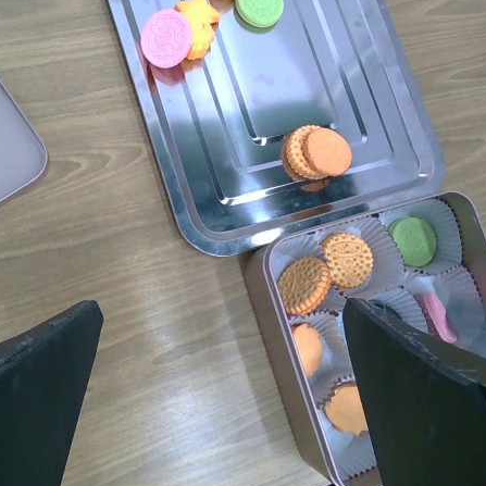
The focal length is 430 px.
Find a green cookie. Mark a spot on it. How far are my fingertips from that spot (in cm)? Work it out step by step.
Where the fingertips would meet: at (220, 310), depth ~ 14.9 cm
Green cookie: at (413, 235), depth ~ 37.8 cm
Forward = object depth - fingertip depth = 37.8 - 14.9 = 22.9 cm
Right of the fingertips ~ 17.0 cm
Down from the fingertips ~ -4.0 cm
Distance = sqrt(forward**2 + right**2 + down**2) = sqrt(22.9**2 + 17.0**2 + (-4.0)**2) = 28.8 cm
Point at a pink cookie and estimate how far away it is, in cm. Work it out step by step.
Location: (167, 33)
Edges: (146, 58), (186, 18)
Span in pixels = sqrt((186 - 146)**2 + (58 - 18)**2) = 57 px
Real span ~ 4.5 cm
Depth = focal length * real span / span in pixels = 430 * 4.5 / 57 = 33.9 cm
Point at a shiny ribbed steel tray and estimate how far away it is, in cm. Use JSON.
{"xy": [328, 66], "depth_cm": 39.9}
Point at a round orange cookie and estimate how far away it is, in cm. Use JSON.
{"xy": [304, 281], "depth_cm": 32.6}
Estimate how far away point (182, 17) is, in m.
0.343
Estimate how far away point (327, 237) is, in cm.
36.0
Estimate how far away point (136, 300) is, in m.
0.329
